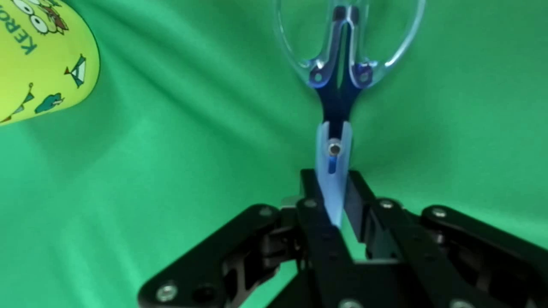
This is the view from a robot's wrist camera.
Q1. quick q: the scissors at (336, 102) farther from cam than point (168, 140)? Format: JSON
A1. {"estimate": false}

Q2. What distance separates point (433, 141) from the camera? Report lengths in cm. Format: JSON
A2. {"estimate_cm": 24.3}

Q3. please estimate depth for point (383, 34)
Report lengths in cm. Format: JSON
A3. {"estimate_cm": 22.0}

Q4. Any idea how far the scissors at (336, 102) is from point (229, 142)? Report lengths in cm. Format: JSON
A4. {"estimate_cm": 12.1}

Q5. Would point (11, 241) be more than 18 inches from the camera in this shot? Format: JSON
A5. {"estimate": false}

